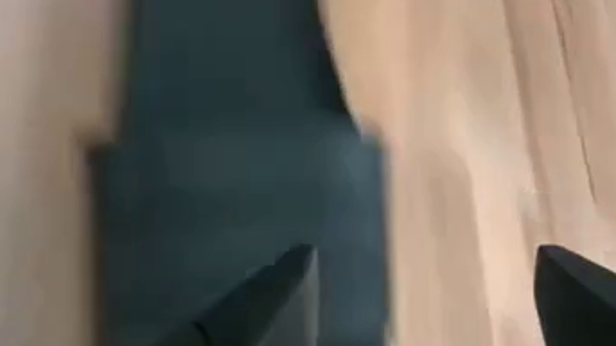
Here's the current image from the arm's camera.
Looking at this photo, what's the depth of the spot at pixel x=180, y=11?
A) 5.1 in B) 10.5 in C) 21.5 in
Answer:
B
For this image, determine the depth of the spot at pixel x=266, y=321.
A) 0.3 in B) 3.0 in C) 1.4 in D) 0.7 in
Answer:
B
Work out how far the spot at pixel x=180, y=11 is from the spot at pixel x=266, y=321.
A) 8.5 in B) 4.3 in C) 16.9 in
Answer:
A
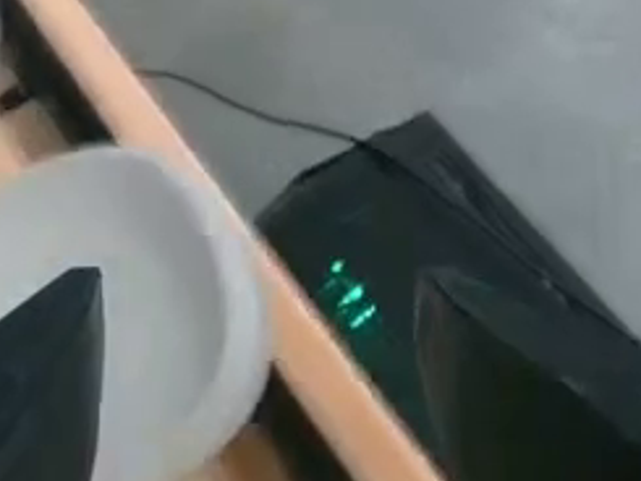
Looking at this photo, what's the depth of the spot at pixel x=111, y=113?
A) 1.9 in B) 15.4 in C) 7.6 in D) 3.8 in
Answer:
B
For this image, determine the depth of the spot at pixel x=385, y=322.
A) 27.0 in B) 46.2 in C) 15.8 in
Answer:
A
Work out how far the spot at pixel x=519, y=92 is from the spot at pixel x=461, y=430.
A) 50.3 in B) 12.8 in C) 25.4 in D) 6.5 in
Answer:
A
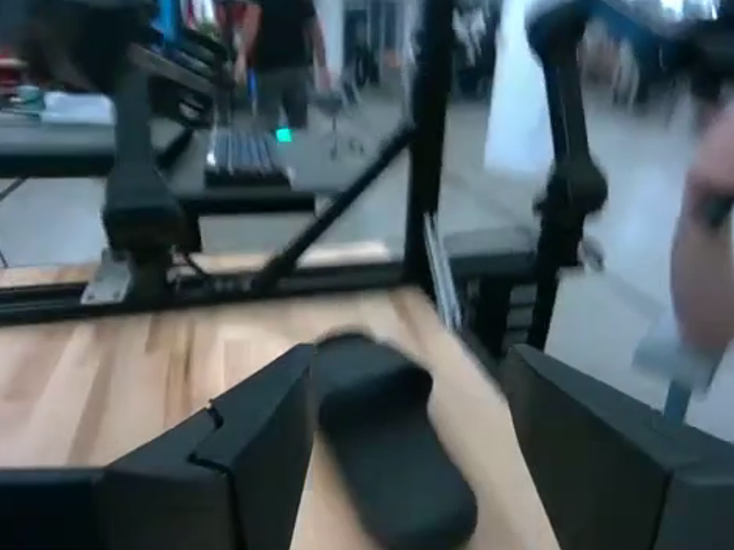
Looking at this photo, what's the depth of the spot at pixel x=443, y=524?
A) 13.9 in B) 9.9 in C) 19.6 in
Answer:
A
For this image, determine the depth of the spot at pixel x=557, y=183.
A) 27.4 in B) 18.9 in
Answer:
A
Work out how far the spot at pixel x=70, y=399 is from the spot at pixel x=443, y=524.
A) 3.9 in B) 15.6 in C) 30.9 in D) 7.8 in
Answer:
B
